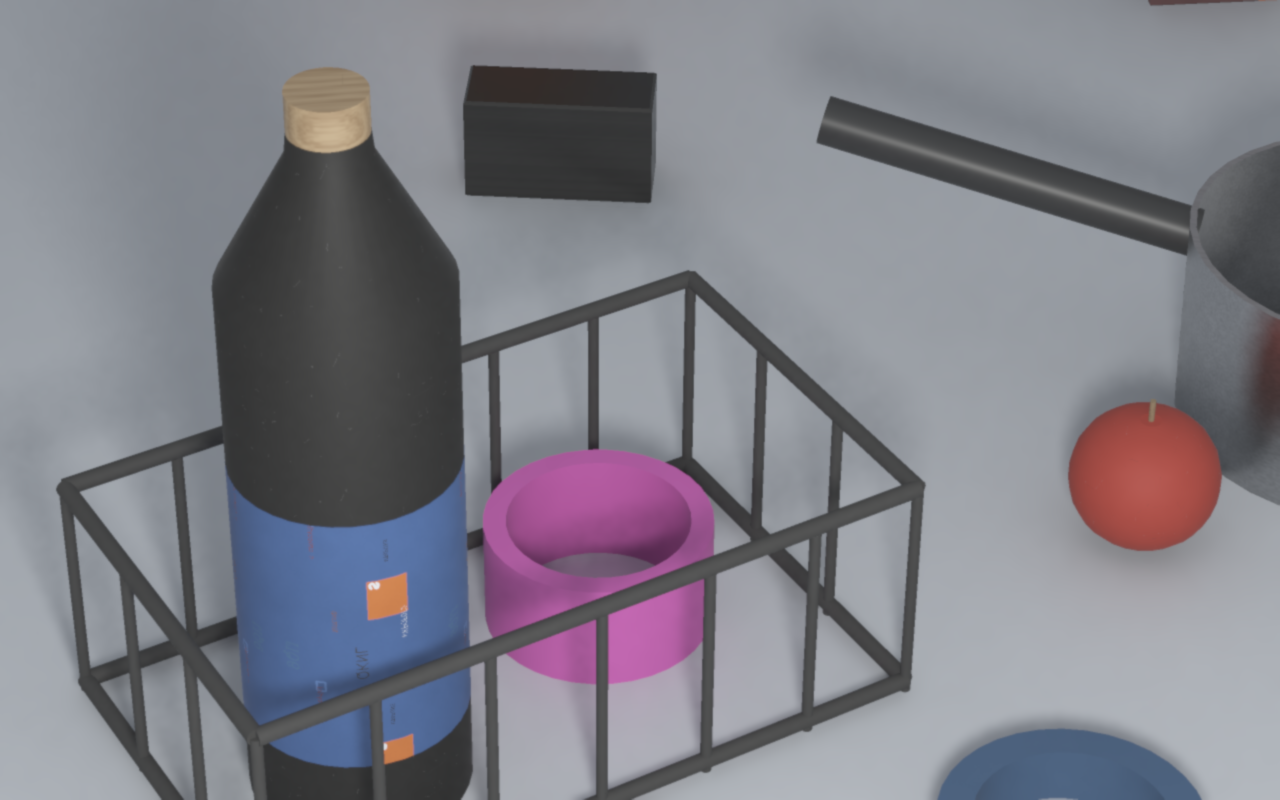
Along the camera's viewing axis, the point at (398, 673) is 4.2 ft out.
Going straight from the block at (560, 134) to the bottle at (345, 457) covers 1.6 ft.
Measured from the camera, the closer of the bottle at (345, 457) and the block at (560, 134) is the bottle.
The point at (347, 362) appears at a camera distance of 4.0 ft.
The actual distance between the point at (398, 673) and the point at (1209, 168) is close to 2.1 ft.
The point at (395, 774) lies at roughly 4.4 ft from the camera.
